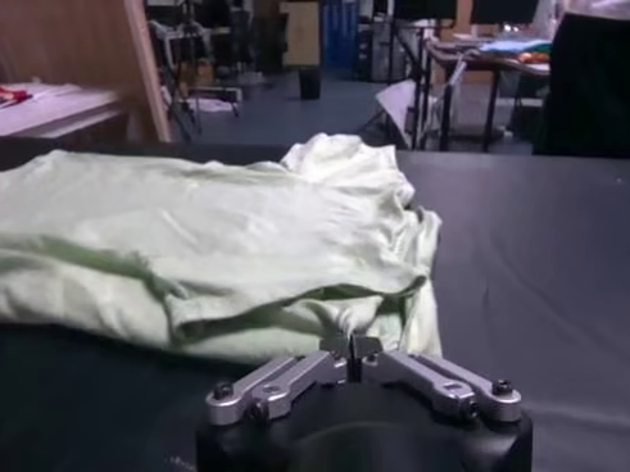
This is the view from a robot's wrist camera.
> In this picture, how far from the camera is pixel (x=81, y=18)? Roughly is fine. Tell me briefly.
Maybe 143 cm.
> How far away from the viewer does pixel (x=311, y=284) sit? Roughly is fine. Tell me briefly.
About 26 cm.
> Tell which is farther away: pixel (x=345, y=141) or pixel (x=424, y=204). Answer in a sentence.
I'd go with pixel (x=345, y=141).
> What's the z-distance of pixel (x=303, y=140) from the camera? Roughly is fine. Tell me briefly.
367 cm from the camera.
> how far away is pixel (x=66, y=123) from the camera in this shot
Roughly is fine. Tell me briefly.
Roughly 101 cm.
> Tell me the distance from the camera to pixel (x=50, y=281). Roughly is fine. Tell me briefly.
Looks like 30 cm.
